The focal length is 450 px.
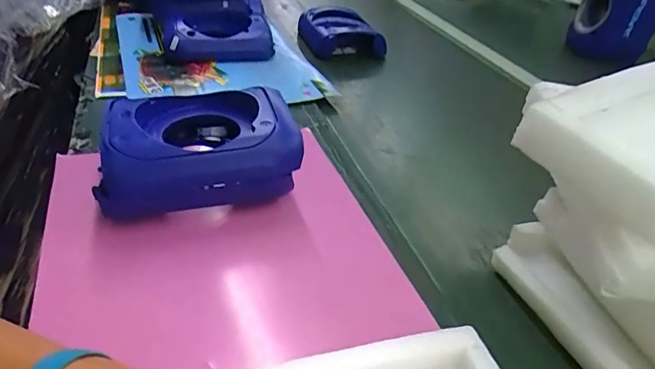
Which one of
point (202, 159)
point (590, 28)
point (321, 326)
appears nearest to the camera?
point (202, 159)

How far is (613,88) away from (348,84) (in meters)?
0.577

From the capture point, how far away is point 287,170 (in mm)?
550

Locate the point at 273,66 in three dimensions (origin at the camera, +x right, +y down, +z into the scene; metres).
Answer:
(-0.127, -0.279, 1.079)

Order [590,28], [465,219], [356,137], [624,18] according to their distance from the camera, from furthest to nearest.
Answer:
[590,28] > [624,18] > [356,137] > [465,219]

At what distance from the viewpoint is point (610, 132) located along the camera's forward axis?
0.484 meters

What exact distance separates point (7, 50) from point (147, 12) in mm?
542

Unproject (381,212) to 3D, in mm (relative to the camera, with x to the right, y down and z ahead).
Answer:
(70, 37, 594)

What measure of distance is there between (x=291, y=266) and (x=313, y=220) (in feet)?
0.207

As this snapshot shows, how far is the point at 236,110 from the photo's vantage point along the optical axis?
0.613 meters

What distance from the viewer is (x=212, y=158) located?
0.512m

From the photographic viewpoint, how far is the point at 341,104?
34.27 inches

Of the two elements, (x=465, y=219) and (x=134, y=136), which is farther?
(x=465, y=219)

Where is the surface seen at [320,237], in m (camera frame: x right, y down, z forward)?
(-0.009, 0.066, 0.564)

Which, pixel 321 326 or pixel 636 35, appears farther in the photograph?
pixel 636 35

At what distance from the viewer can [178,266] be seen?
596mm

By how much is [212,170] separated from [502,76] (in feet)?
3.321

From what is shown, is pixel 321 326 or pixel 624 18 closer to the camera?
pixel 321 326

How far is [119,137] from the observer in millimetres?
501

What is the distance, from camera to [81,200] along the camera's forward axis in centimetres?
65.2

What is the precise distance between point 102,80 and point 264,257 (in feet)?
1.905

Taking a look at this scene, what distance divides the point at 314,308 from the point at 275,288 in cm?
5.6

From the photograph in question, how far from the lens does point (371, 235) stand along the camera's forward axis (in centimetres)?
54.9
